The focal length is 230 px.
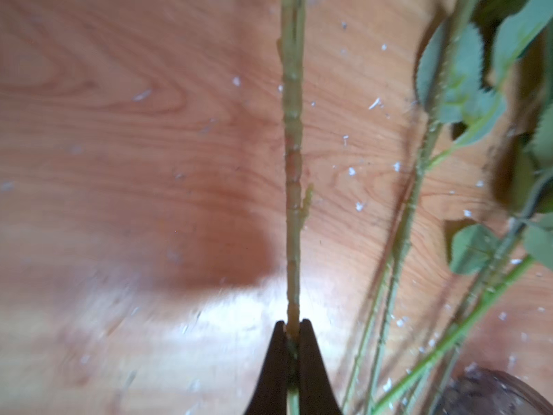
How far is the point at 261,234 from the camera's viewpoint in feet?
0.352

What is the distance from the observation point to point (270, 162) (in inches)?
3.99

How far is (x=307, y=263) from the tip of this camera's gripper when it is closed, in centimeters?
3.2

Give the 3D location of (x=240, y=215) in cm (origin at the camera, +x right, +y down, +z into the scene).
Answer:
(-1.5, 0.3, 10.3)

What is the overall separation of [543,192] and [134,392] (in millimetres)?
224

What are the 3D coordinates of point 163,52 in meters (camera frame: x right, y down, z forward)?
(-0.039, -0.051, 0.083)

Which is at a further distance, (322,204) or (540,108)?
(540,108)

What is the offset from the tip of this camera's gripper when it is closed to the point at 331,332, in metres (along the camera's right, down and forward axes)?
(0.026, 0.018, 0.036)

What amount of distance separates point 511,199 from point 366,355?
0.136 meters

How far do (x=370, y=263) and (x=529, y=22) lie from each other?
0.422 ft

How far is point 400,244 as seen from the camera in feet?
0.423

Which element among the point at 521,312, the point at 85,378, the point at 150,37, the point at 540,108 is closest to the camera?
the point at 150,37

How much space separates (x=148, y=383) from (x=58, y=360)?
35 millimetres

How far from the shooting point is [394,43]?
0.102 meters

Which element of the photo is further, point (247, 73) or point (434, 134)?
point (434, 134)

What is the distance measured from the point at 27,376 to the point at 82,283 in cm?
3.9

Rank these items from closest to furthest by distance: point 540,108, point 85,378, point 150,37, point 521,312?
point 150,37
point 85,378
point 540,108
point 521,312

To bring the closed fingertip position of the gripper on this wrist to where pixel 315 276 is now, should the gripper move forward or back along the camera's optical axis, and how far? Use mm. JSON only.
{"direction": "forward", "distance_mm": 24}

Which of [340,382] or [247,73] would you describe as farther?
[340,382]

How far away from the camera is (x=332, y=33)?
0.095 metres

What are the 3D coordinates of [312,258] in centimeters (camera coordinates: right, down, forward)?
(1.9, 2.4, 11.7)

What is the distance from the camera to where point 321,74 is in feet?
0.321

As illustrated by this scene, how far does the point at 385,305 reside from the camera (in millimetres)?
137

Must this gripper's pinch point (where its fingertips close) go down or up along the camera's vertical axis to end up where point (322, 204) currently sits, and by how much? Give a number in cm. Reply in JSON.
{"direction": "up", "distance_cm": 4.9}

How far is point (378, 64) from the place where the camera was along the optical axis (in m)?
0.103

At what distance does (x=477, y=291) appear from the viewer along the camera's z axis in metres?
0.153

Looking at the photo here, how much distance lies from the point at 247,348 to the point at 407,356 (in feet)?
0.364
